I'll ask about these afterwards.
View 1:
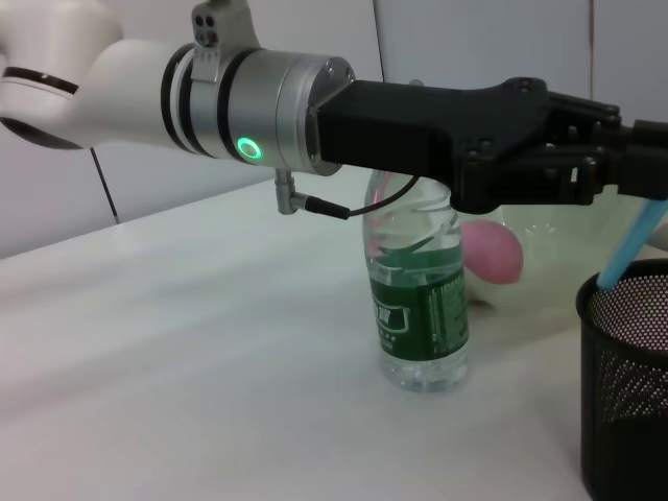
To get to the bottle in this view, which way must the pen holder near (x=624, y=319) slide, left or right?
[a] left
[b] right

a

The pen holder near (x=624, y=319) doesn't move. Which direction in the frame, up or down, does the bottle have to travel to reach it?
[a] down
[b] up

a

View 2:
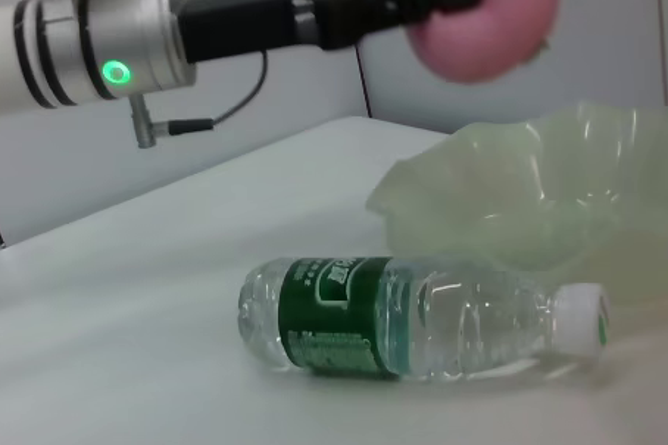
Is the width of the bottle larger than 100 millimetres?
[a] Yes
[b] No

b

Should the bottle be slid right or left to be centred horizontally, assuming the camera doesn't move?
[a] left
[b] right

a

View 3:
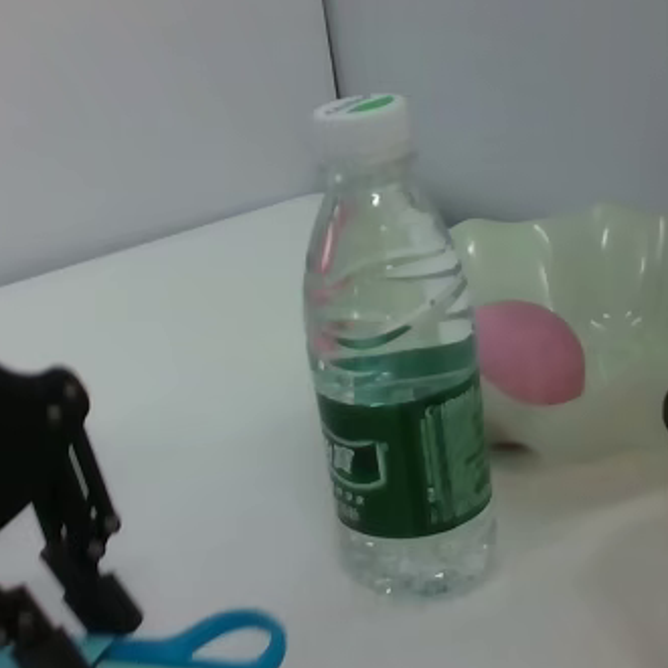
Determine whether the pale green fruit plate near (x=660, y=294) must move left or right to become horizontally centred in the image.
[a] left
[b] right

a

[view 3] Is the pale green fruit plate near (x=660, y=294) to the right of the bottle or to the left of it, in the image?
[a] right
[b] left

a

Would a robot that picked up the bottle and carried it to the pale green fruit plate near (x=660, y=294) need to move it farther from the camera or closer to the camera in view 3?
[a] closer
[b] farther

b

